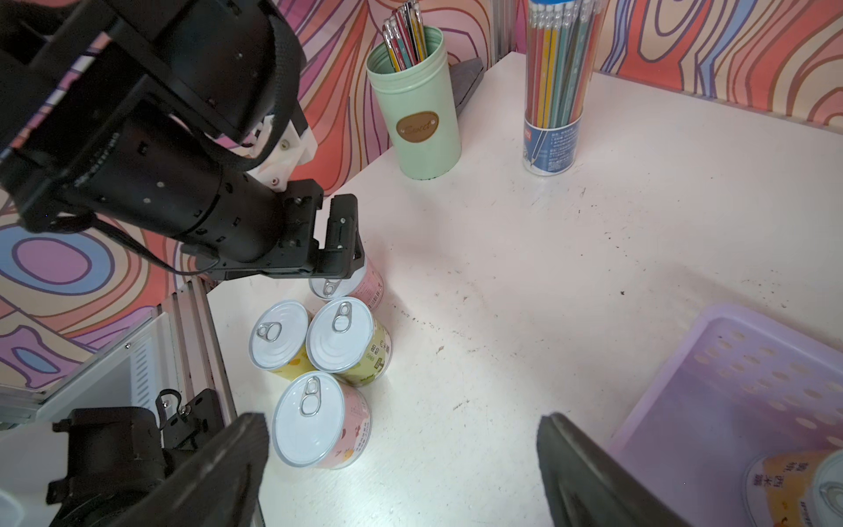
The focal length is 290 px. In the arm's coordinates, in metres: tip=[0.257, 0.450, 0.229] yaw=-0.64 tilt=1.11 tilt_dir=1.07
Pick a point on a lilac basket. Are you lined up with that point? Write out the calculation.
Lilac basket: at (742, 399)
Spot straight below the gripper: (471, 471)
Offset right in the picture ~ 0.219 m
Offset up in the picture ~ 0.043 m
Picture right, in the arm's axes = (cos(yaw), sin(yaw)) = (cos(-0.64), sin(-0.64)) = (0.802, -0.597)
Picture up, in the arm's axes = (-sin(yaw), cos(yaw)) = (0.597, 0.802)
Move = offset right * picture right + offset up * picture up = 0.219 * (0.802, -0.597) + 0.043 * (0.597, 0.802) = (0.201, -0.096) m
New position = tip + move = (0.257, 0.450) + (0.201, -0.096) = (0.458, 0.354) m
Length of the move = sqrt(0.201**2 + (-0.096)**2) = 0.223 m
Lined up (within 0.02 m)? 0.223 >= 0.02, so no
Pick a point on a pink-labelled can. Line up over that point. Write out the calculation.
Pink-labelled can: at (323, 418)
Spot straight below the gripper: (471, 471)
Offset right in the picture ~ -0.121 m
Offset up in the picture ~ 0.035 m
Picture right, in the arm's axes = (cos(yaw), sin(yaw)) = (cos(-0.64), sin(-0.64)) = (0.802, -0.597)
Picture up, in the arm's axes = (-sin(yaw), cos(yaw)) = (0.597, 0.802)
Move = offset right * picture right + offset up * picture up = -0.121 * (0.802, -0.597) + 0.035 * (0.597, 0.802) = (-0.076, 0.100) m
New position = tip + move = (0.257, 0.450) + (-0.076, 0.100) = (0.181, 0.550) m
Length of the move = sqrt((-0.076)**2 + 0.100**2) = 0.126 m
Lined up already (within 0.02 m)? 0.126 >= 0.02, so no
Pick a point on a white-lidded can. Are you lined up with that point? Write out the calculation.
White-lidded can: at (349, 343)
Spot straight below the gripper: (471, 471)
Offset right in the picture ~ -0.103 m
Offset up in the picture ~ 0.098 m
Picture right, in the arm's axes = (cos(yaw), sin(yaw)) = (cos(-0.64), sin(-0.64)) = (0.802, -0.597)
Picture up, in the arm's axes = (-sin(yaw), cos(yaw)) = (0.597, 0.802)
Move = offset right * picture right + offset up * picture up = -0.103 * (0.802, -0.597) + 0.098 * (0.597, 0.802) = (-0.024, 0.140) m
New position = tip + move = (0.257, 0.450) + (-0.024, 0.140) = (0.233, 0.590) m
Length of the move = sqrt((-0.024)**2 + 0.140**2) = 0.142 m
Lined up (within 0.02 m)? 0.142 >= 0.02, so no
